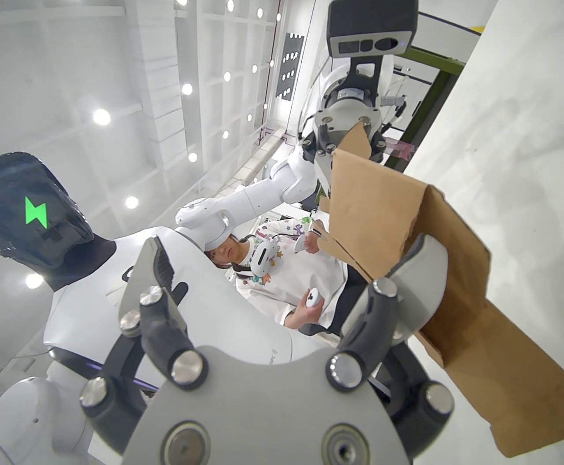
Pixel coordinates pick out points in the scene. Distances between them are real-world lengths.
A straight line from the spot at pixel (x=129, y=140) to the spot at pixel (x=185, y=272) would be 4.70 m long.
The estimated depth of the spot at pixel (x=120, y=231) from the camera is 4.34 m.
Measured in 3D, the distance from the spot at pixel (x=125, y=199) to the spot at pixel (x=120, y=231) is 0.72 m.
